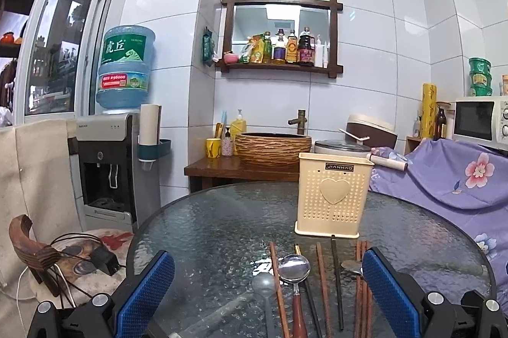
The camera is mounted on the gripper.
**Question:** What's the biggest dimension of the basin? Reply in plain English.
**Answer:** My estimate is 312 millimetres.

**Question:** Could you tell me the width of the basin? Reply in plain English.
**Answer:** Close to 150 millimetres.

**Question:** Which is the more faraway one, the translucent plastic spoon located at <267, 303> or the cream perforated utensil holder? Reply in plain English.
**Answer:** The cream perforated utensil holder.

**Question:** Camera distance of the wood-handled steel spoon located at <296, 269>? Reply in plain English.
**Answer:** It's roughly 314 millimetres from the lens.

